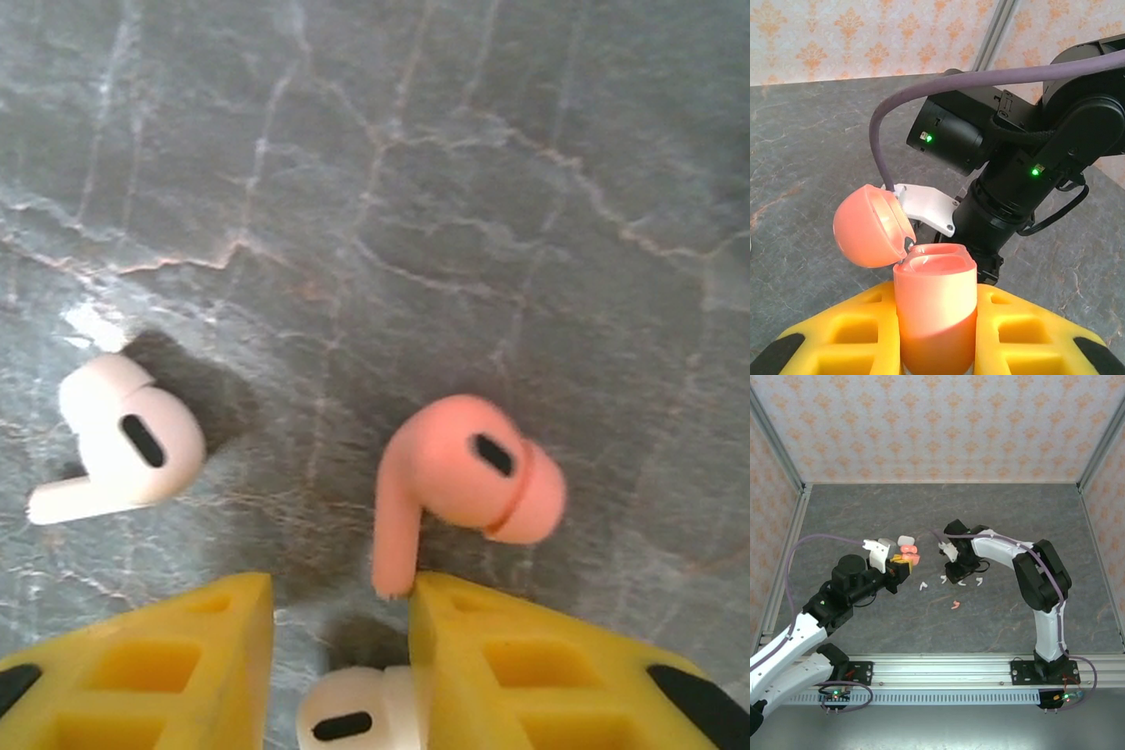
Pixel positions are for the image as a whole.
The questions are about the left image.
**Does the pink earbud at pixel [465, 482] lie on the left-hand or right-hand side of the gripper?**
Right.

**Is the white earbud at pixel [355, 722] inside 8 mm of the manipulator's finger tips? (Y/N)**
N.

